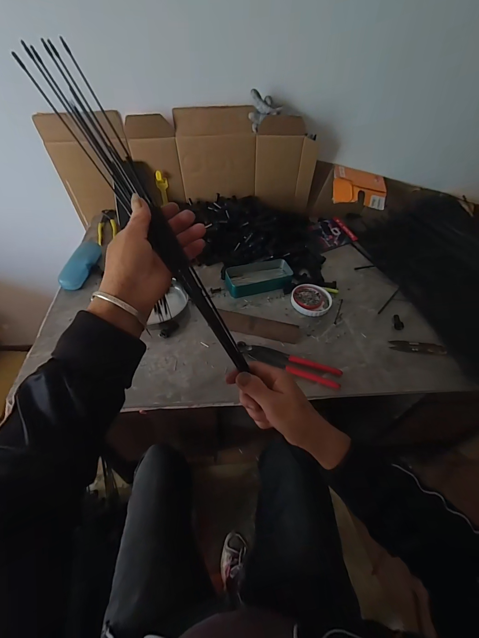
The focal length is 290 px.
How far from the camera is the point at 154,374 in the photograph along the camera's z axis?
0.519 m

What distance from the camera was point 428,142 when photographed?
100.9 cm

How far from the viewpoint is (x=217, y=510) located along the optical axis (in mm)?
1119

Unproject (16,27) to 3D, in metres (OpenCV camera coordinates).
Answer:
(-0.611, -0.797, 0.791)

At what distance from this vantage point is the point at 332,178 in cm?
84.1

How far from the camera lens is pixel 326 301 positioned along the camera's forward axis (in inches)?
26.49

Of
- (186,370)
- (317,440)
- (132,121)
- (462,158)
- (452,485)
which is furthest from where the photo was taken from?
(452,485)

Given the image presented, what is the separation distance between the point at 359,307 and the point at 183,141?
61.0 centimetres

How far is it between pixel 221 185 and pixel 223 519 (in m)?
1.183

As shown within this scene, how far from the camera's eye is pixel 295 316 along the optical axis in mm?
651

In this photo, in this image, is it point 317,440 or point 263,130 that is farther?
point 263,130

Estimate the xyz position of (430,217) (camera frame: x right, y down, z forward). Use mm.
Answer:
(547, -291, 831)

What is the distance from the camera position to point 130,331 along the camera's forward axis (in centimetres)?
29.4

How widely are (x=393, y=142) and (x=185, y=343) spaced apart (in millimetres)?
1157

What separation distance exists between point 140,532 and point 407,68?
1.538 m

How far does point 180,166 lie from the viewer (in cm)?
79.6

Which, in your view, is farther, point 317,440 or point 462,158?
point 462,158

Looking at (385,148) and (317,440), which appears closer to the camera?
(317,440)

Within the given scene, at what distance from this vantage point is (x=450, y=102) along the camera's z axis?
35.82 inches

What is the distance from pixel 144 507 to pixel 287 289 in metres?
0.547

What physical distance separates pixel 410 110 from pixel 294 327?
3.313 feet

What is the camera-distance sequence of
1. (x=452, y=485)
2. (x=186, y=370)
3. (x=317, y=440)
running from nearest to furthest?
(x=317, y=440)
(x=186, y=370)
(x=452, y=485)

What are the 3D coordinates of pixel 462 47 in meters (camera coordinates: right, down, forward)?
(0.650, -0.789, 0.842)
